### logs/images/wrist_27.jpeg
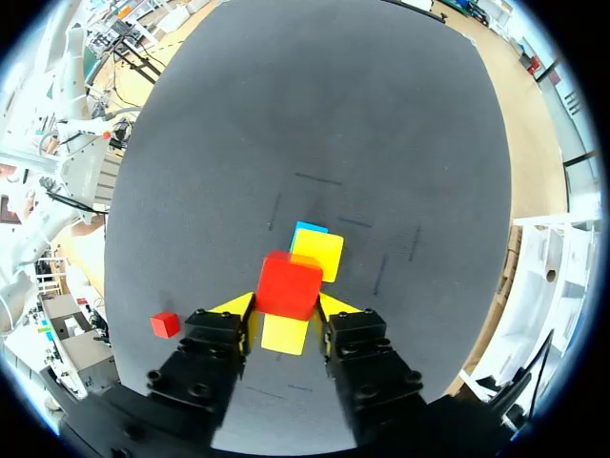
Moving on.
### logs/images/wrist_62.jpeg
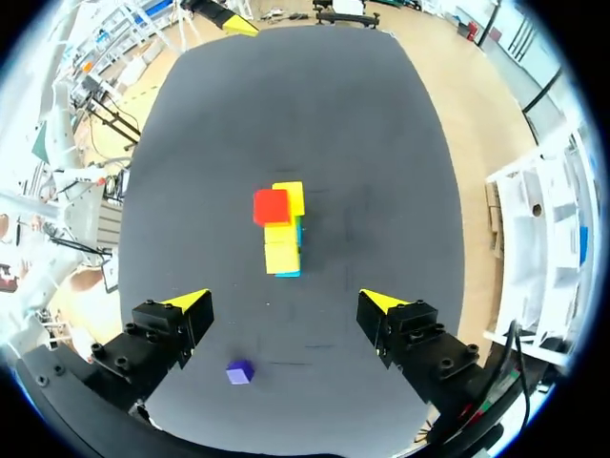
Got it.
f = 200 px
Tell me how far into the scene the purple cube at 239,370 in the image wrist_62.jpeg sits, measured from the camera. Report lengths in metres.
about 0.232 m
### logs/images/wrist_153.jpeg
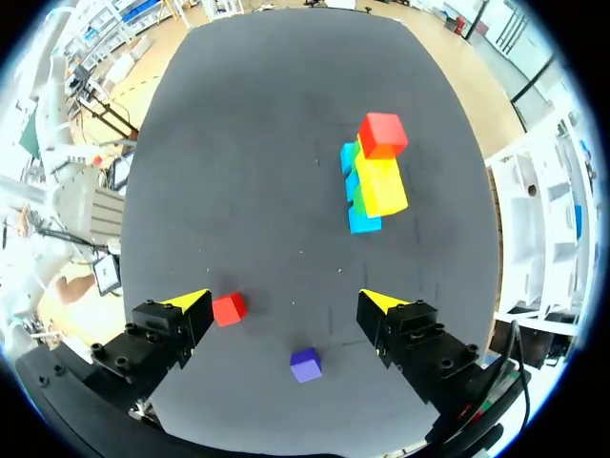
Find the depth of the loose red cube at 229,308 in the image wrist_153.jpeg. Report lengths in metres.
about 0.203 m
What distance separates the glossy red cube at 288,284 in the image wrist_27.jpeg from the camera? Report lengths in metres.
about 0.097 m
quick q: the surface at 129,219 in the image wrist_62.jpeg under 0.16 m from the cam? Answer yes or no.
no
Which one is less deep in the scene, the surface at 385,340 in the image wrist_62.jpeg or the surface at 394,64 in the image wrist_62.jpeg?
the surface at 385,340 in the image wrist_62.jpeg
